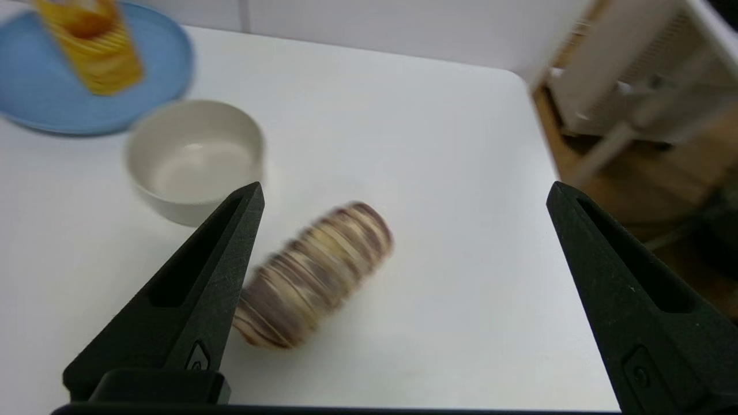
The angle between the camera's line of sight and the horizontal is 56 degrees.
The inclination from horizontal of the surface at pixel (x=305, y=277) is 2 degrees.
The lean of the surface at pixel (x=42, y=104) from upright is 78 degrees.
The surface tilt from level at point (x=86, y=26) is 78 degrees.
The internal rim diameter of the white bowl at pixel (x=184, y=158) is 0.107 m.
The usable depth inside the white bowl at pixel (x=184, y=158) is 0.051 m.
